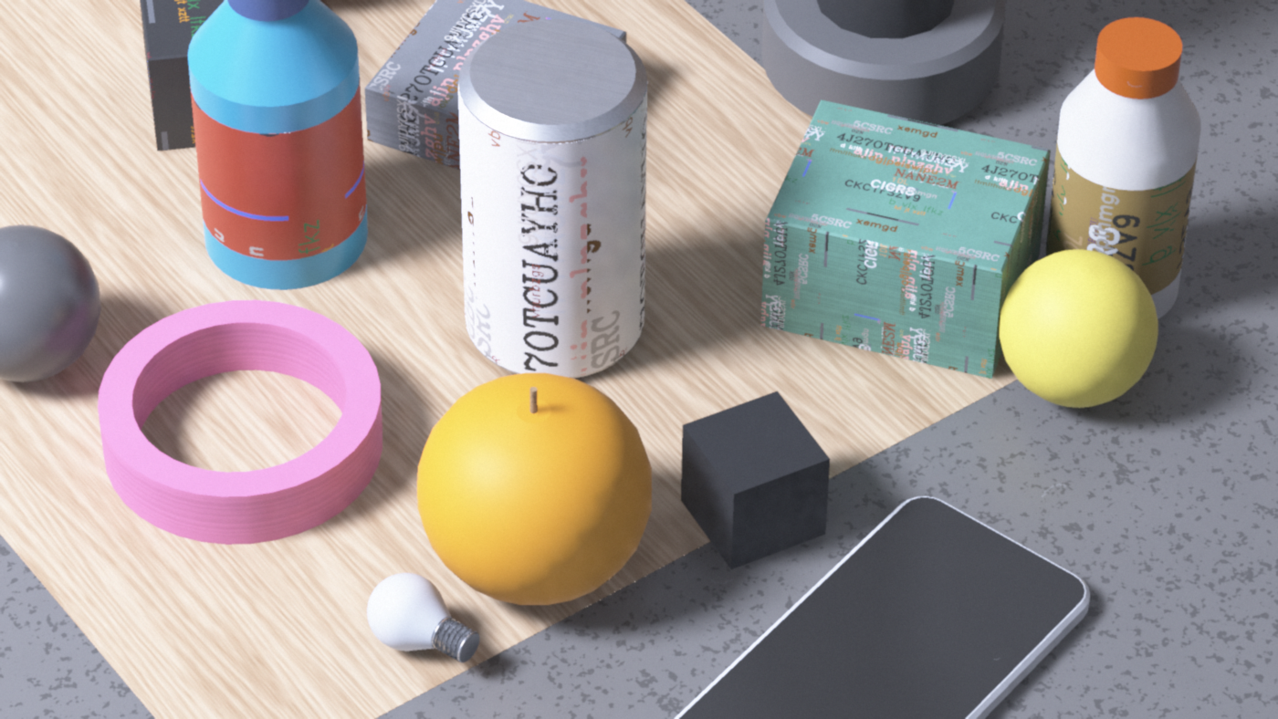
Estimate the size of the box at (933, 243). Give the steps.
Actual span ≈ 10.0 cm
Edge pixels: (771, 206), (1029, 266)
Apparent span = √((1029 − 771)² + (266 − 206)²) = 265 px
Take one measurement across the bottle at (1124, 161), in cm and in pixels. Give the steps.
Actual span ≈ 8.8 cm
Edge pixels: (1112, 255), (1144, 18)
Apparent span = √((1144 − 1112)² + (255 − 18)²) = 239 px
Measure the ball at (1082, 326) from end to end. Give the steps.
Actual span ≈ 5.6 cm
Edge pixels: (1002, 349), (1154, 307)
Apparent span = √((1154 − 1002)² + (349 − 307)²) = 158 px
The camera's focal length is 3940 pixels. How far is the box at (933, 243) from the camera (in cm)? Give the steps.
Distance = focal length × actual span ÷ apparent span = 3940 × 10.0 ÷ 265 = 148.7 cm
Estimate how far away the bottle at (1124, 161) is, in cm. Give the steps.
Distance = focal length × actual span ÷ apparent span = 3940 × 8.8 ÷ 239 = 145.1 cm
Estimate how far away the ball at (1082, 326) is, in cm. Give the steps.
Distance = focal length × actual span ÷ apparent span = 3940 × 5.6 ÷ 158 = 139.6 cm
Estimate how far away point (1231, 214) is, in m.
1.505
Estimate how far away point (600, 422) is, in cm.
132.3
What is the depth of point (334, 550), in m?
1.374
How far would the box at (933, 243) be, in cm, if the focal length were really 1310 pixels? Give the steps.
Distance = focal length × actual span ÷ apparent span = 1310 × 10.0 ÷ 265 = 49.4 cm
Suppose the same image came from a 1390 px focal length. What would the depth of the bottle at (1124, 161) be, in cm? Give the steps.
Distance = focal length × actual span ÷ apparent span = 1390 × 8.8 ÷ 239 = 51.2 cm
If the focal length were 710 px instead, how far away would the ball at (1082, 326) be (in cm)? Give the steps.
Distance = focal length × actual span ÷ apparent span = 710 × 5.6 ÷ 158 = 25.2 cm
